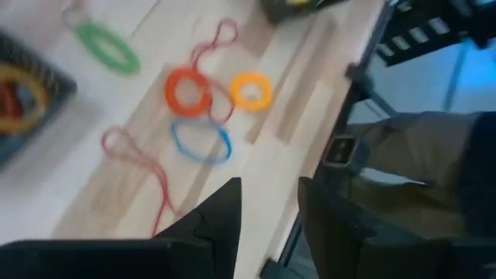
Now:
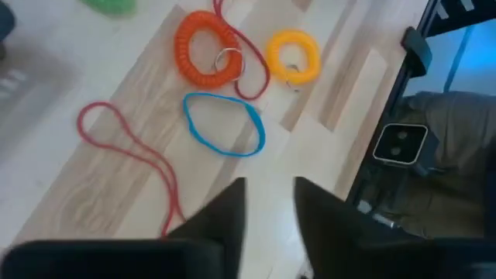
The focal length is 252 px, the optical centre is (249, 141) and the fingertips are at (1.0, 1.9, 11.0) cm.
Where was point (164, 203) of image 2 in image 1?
[158, 197]
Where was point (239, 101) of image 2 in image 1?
[212, 125]
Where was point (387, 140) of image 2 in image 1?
[333, 149]
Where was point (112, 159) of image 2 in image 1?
[124, 166]
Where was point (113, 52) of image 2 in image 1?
[125, 97]
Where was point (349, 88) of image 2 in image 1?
[300, 111]
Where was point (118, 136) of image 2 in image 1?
[128, 150]
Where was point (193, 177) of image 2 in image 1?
[179, 178]
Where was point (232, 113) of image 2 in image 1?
[207, 133]
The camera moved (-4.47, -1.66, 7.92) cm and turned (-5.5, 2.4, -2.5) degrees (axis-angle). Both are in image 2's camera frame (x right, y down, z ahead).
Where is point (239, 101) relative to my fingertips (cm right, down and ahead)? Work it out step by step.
Match in image 1: (212, 125)
Lens distortion: small
With the camera's turn undone = (212, 125) rotated by (5.5, -2.4, 2.5) degrees = (202, 98)
Disparity in x = 202 - 239 = -37 px
Pixels from centre = 202 - 249 = -47 px
Depth = (focal length · move right - pixels from centre · move ahead) / disparity = (252 · (-4.47) - (-47) · 7.92) / (-37) = (-1126.44 - (-372.24)) / (-37) = -754.2 / (-37) = 20.4 cm
Right of the camera = (x - centre x) · depth / focal length = (239 - 249) · 20.4 / 252 = -0.8 cm
Down from the camera = (y - centre y) · depth / focal length = (101 - 141) · 20.4 / 252 = -3.2 cm
Offset = (right, down, depth) - fingertips = (-0.8, -3.2, 20.4) - (1.0, 1.9, 11.0) = (-1.8, -5.1, 9.4) cm
Between the fingers? no
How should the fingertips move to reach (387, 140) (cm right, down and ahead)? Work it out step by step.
Match in image 1: (333, 149)
Lens distortion: small
With the camera's turn undone = (333, 149) rotated by (5.5, -2.4, 2.5) degrees = (322, 128)
Disparity in x = 322 - 387 = -65 px
Pixels from centre = 322 - 249 = 73 px
Depth = (focal length · move right - pixels from centre · move ahead) / disparity = (252 · (-4.47) - 73 · 7.92) / (-65) = (-1126.44 - 578.16) / (-65) = -1704.6 / (-65) = 26.2 cm
Right of the camera = (x - centre x) · depth / focal length = (387 - 249) · 26.2 / 252 = 14.3 cm
Down from the camera = (y - centre y) · depth / focal length = (140 - 141) · 26.2 / 252 = -0.1 cm
Offset = (right, down, depth) - fingertips = (14.3, -0.1, 26.2) - (1.0, 1.9, 11.0) = (13.3, -2.0, 15.2) cm
Between the fingers? no
